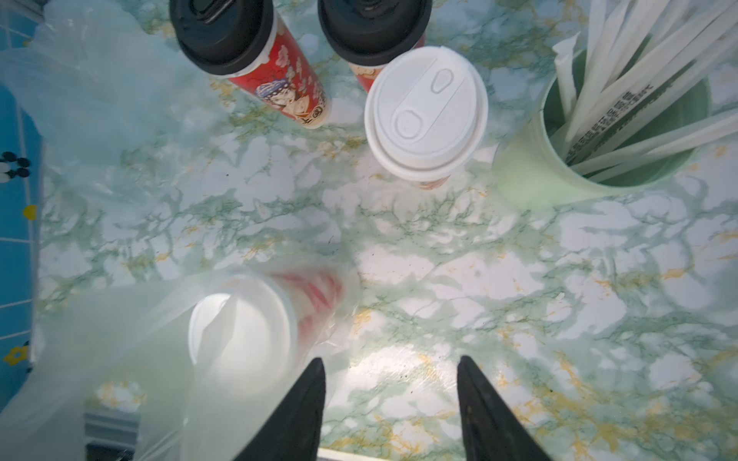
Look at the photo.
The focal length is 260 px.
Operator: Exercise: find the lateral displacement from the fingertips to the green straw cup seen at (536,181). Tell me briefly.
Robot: From here, 5.4 in right.
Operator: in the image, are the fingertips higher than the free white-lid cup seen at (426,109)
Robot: No.
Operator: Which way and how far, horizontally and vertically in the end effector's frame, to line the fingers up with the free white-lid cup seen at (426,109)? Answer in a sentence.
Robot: Go 1.1 in right and 3.0 in up.
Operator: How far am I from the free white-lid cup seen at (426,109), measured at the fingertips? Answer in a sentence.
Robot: It measures 6.0 in.
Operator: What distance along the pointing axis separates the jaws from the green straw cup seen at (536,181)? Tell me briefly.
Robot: Approx. 6.5 in.
